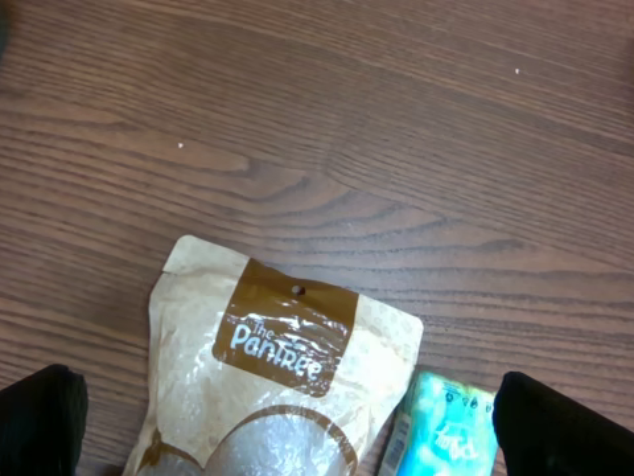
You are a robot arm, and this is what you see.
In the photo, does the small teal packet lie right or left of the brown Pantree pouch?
right
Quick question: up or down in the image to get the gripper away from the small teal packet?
up
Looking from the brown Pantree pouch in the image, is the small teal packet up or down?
down
